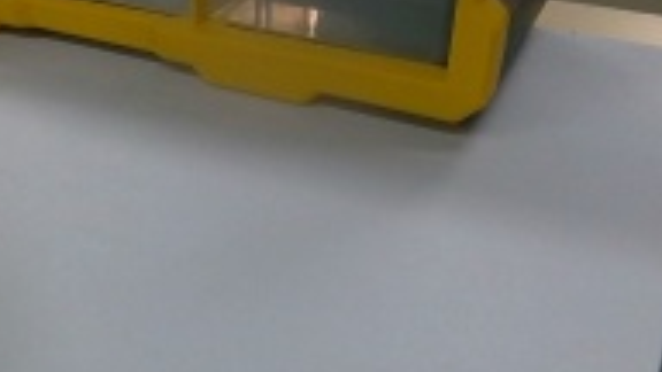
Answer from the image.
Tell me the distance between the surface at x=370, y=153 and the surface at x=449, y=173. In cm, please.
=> Roughly 3.2 centimeters in a straight line.
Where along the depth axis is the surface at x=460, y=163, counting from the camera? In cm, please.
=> Approximately 30.1 centimeters.
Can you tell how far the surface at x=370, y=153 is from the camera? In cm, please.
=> It's 30.5 centimeters away.
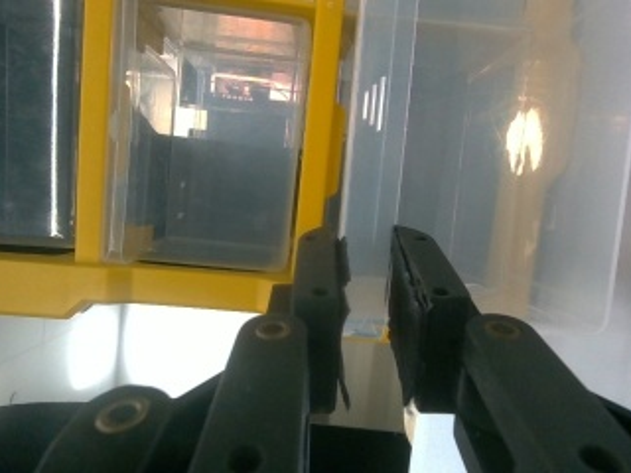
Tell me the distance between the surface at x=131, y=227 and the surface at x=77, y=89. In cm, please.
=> Roughly 6.2 centimeters in a straight line.
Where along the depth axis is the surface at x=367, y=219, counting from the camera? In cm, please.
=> Approximately 9.3 centimeters.
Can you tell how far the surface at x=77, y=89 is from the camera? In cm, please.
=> It's 18.2 centimeters away.
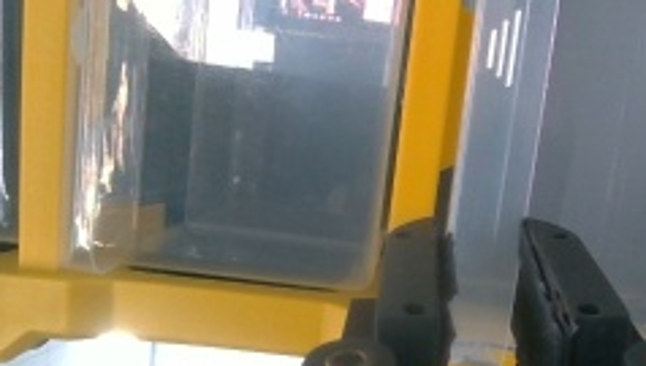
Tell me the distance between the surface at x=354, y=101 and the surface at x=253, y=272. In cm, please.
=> Roughly 5.3 centimeters in a straight line.
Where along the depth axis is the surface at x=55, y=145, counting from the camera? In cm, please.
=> Approximately 15.7 centimeters.
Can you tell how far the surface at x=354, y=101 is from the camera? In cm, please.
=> It's 16.2 centimeters away.
